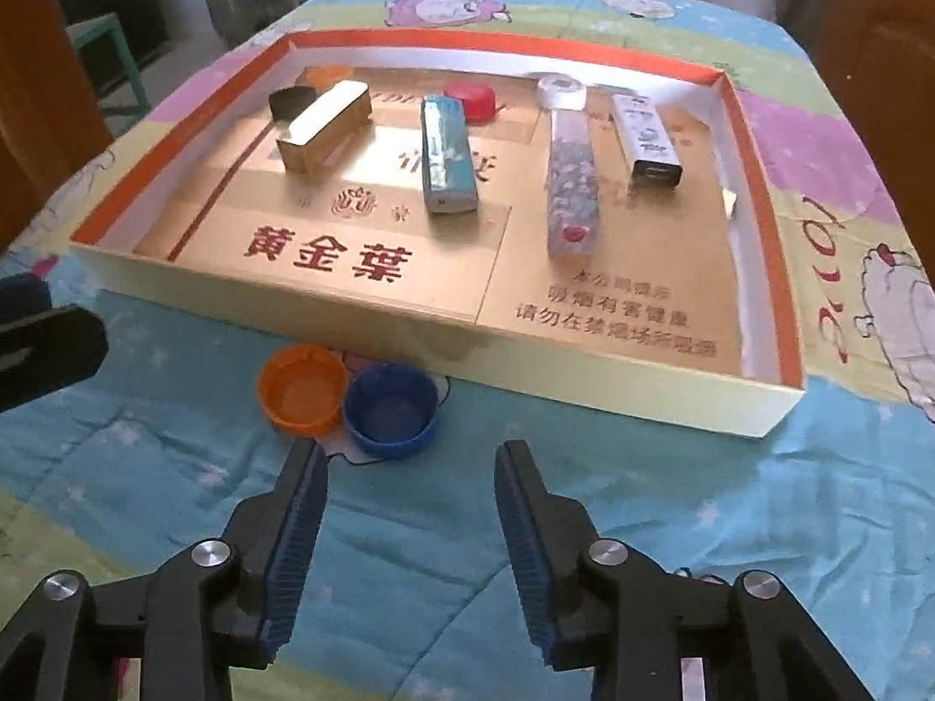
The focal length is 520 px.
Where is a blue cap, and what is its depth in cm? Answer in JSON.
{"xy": [391, 410], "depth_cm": 16.8}
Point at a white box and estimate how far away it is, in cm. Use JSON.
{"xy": [645, 138], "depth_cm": 23.2}
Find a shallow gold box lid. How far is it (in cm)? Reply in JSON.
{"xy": [627, 382], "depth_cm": 14.6}
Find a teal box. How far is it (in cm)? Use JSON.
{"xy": [448, 153], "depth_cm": 23.2}
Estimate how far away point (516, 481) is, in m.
0.101
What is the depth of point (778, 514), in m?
0.130
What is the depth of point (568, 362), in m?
0.149
